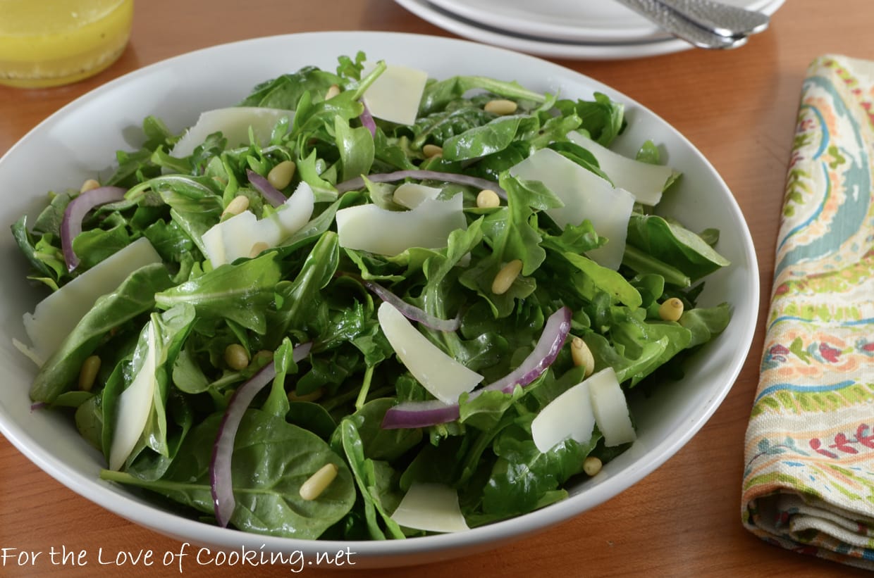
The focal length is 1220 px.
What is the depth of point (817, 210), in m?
0.567
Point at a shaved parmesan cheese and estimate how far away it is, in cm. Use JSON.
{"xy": [134, 405], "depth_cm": 40.5}
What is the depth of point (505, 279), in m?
0.426
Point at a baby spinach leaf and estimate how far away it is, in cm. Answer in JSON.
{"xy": [258, 477], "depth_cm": 40.3}
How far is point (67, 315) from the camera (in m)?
0.450
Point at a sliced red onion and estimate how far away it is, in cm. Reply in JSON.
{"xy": [505, 384], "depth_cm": 40.8}
